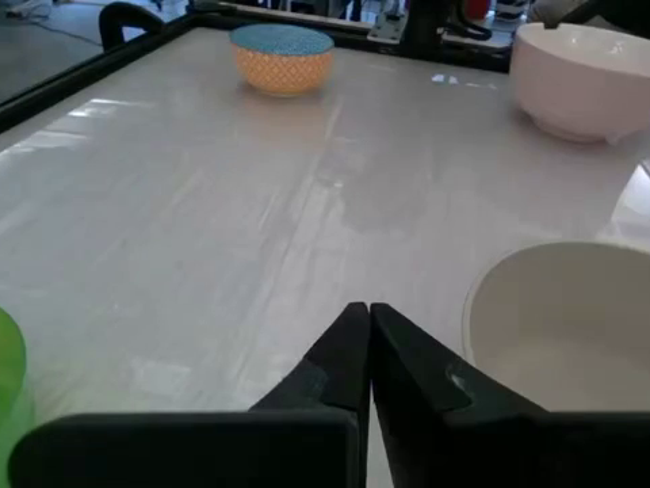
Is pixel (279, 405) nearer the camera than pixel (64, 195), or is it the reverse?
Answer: pixel (279, 405)
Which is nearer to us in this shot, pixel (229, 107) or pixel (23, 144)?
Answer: pixel (23, 144)
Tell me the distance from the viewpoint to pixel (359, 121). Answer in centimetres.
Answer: 50.9
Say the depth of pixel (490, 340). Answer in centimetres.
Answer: 25.1
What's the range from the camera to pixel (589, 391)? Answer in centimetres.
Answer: 24.6
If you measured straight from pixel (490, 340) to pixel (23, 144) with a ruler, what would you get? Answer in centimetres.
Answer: 40.9
